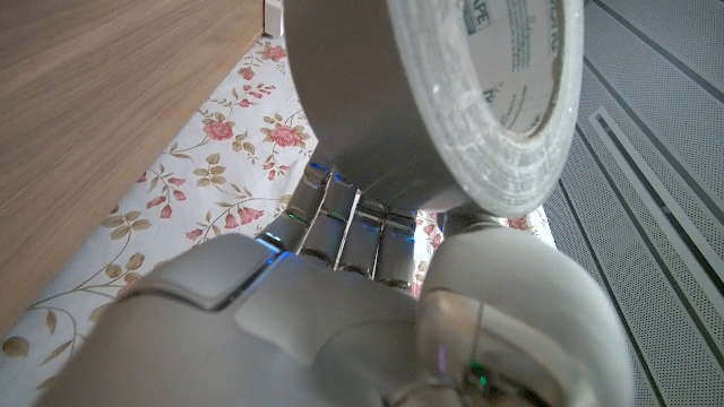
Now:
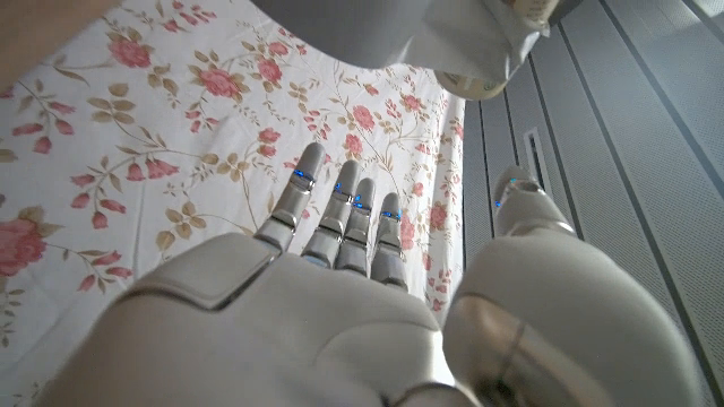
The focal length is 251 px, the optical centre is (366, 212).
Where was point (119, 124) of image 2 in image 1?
[215, 185]
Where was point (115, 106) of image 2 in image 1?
[212, 172]
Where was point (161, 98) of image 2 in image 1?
[243, 158]
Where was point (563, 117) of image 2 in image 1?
[634, 84]
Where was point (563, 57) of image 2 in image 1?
[611, 26]
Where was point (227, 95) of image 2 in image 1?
[293, 144]
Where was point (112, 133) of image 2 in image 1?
[212, 193]
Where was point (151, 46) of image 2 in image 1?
[232, 122]
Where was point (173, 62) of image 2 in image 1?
[249, 129]
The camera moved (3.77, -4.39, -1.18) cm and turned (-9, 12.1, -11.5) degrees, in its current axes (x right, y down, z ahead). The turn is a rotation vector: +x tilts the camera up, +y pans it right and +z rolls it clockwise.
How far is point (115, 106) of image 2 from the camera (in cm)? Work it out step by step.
Match in image 1: (212, 172)
Lens distortion: small, but non-square pixels can throw off triangulation
Estimated depth ~ 35.7 cm
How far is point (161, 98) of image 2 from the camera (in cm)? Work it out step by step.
Match in image 1: (243, 158)
Lens distortion: small, but non-square pixels can throw off triangulation
Estimated depth ~ 39.1 cm
